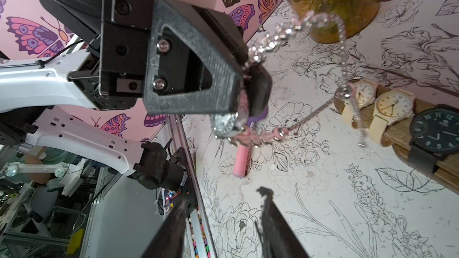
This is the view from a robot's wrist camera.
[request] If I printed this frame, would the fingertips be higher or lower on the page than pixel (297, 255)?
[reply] higher
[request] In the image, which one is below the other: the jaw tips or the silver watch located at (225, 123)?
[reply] the jaw tips
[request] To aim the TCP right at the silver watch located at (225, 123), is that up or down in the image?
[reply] up
